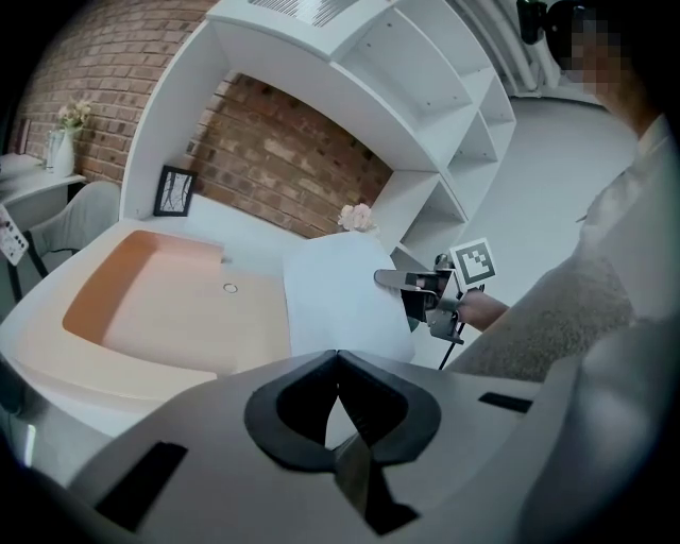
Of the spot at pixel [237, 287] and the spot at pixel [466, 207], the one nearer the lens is the spot at pixel [237, 287].
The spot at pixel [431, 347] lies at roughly 55.5 cm from the camera.
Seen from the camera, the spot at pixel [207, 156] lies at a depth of 40.8 cm.
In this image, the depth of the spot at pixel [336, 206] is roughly 66.8 cm.
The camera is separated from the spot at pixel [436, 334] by 22.7 cm.
